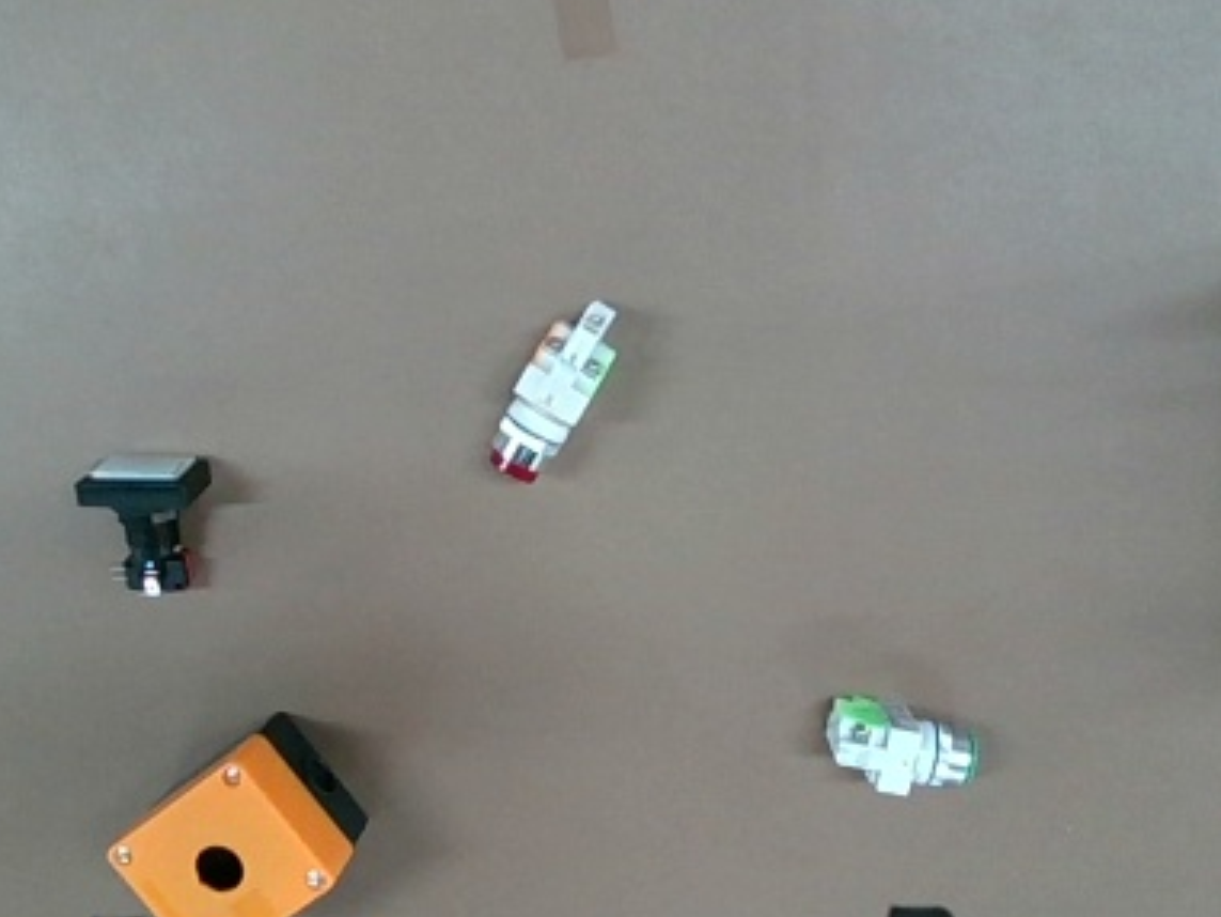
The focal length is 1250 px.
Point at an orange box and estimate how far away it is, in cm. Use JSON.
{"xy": [235, 838], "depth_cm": 53.4}
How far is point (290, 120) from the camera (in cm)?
54.3
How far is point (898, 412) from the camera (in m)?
0.55
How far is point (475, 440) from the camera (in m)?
0.56
